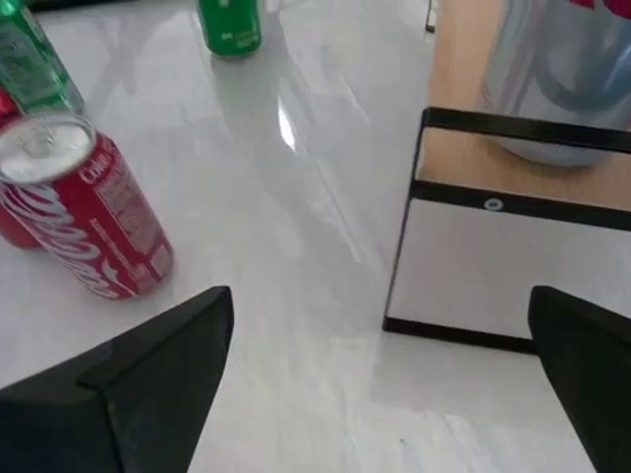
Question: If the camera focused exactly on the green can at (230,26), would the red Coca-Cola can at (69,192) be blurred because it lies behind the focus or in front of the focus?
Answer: in front of the focus

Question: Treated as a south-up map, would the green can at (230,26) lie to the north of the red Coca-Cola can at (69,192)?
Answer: no

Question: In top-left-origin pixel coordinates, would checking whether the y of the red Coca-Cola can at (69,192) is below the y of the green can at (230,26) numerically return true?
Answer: no

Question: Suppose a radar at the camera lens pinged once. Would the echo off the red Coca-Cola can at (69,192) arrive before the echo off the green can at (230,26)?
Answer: yes

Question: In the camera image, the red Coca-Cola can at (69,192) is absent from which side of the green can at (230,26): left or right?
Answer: right

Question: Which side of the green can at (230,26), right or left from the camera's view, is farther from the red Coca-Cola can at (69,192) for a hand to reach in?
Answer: right

